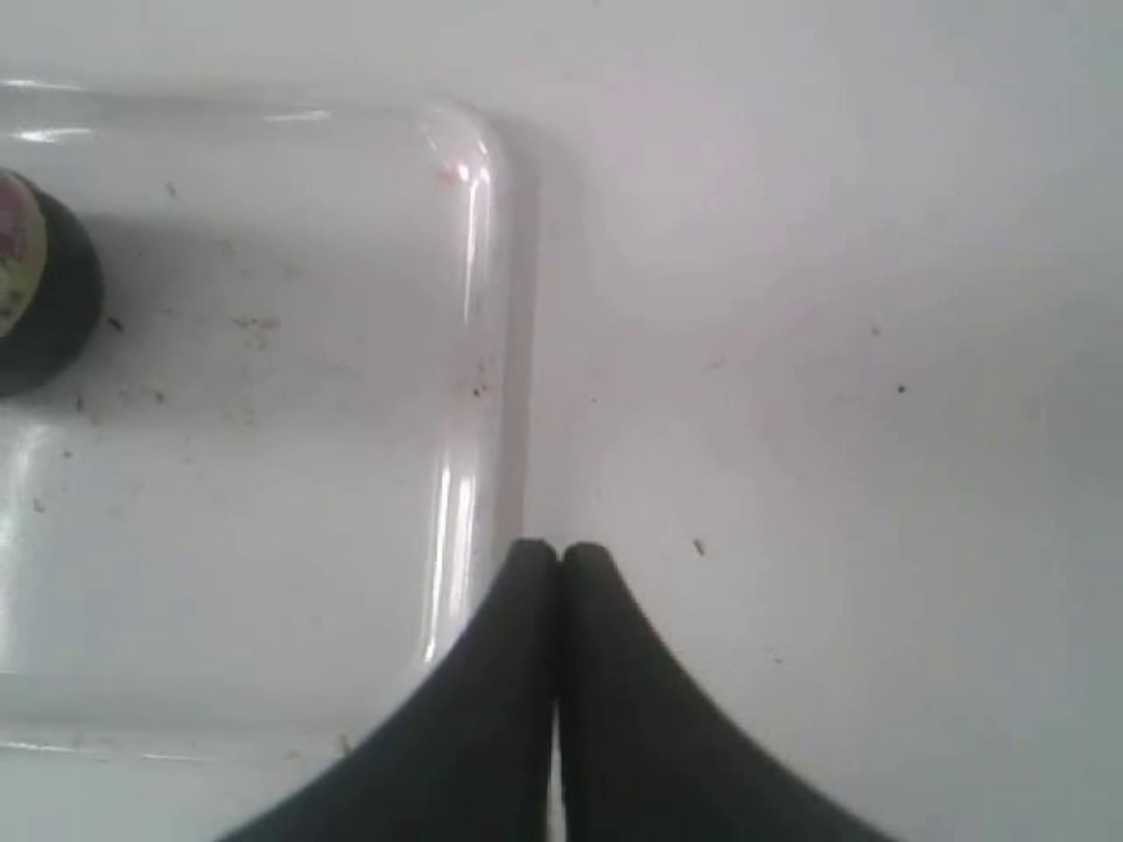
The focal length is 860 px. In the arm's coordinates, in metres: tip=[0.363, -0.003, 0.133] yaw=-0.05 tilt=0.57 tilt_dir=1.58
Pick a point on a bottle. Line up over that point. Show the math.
Bottle: at (53, 288)
Going straight down, the gripper lands at: (564, 594)
Offset right in the image ≈ -0.137 m
Offset up in the image ≈ 0.079 m
Image right, in the arm's axes = (cos(yaw), sin(yaw)) = (cos(-0.05), sin(-0.05)) = (0.999, -0.050)
Image up, in the arm's axes = (-sin(yaw), cos(yaw)) = (0.050, 0.999)
Move = offset right × image right + offset up × image up = -0.137 × (0.999, -0.050) + 0.079 × (0.050, 0.999) = (-0.133, 0.086) m
Target = tip + move = (0.363, -0.003) + (-0.133, 0.086) = (0.230, 0.083) m
Distance to move = √((-0.133)² + 0.086²) = 0.158 m
Lined up already (within 0.02 m)? 0.158 ≥ 0.02, so no
